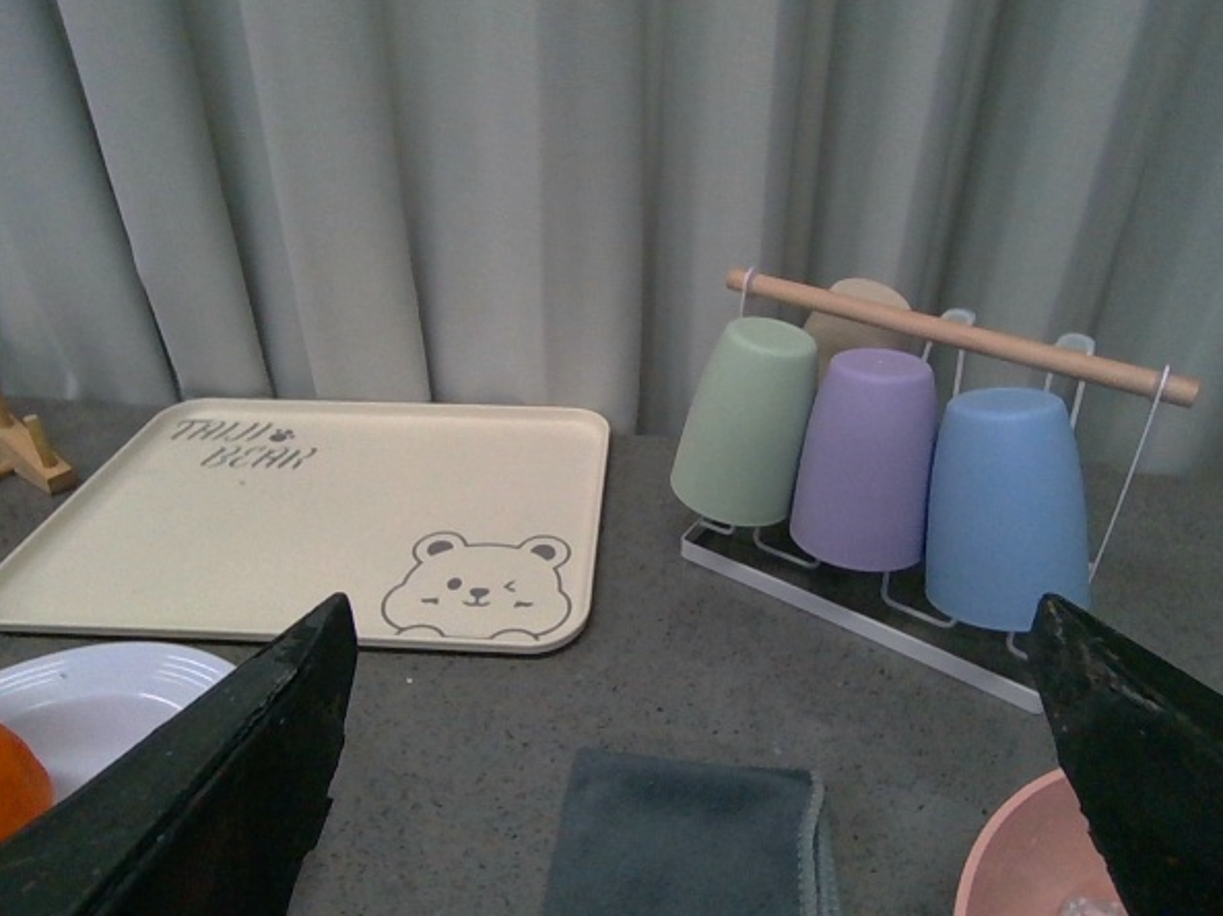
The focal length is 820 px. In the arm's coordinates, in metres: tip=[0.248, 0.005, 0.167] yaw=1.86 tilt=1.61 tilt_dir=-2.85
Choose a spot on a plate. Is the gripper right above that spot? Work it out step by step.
Plate: pixel (83, 704)
Spot straight below the gripper: below the image
Gap right in the image ~ -0.283 m
Gap up in the image ~ 0.225 m
Image right, in the arm's axes = (cos(yaw), sin(yaw)) = (cos(1.86), sin(1.86)) = (-0.285, 0.958)
Image up, in the arm's axes = (-sin(yaw), cos(yaw)) = (-0.958, -0.285)
Move = gap right * image right + gap up * image up = -0.283 * (-0.285, 0.958) + 0.225 * (-0.958, -0.285) = (-0.135, -0.335) m
Goal = tip + move = (0.248, 0.005) + (-0.135, -0.335) = (0.113, -0.330) m
Length of the move = sqrt((-0.135)**2 + (-0.335)**2) = 0.361 m
Lined up (within 0.02 m)? 0.361 >= 0.02, so no
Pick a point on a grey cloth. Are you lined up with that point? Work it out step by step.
Grey cloth: pixel (660, 834)
Spot straight below the gripper: below the image
Gap right in the image ~ 0.011 m
Gap up in the image ~ 0.162 m
Image right, in the arm's axes = (cos(yaw), sin(yaw)) = (cos(1.86), sin(1.86)) = (-0.285, 0.958)
Image up, in the arm's axes = (-sin(yaw), cos(yaw)) = (-0.958, -0.285)
Move = gap right * image right + gap up * image up = 0.011 * (-0.285, 0.958) + 0.162 * (-0.958, -0.285) = (-0.158, -0.036) m
Goal = tip + move = (0.248, 0.005) + (-0.158, -0.036) = (0.090, -0.031) m
Length of the move = sqrt((-0.158)**2 + (-0.036)**2) = 0.162 m
Lined up (within 0.02 m)? 0.162 >= 0.02, so no
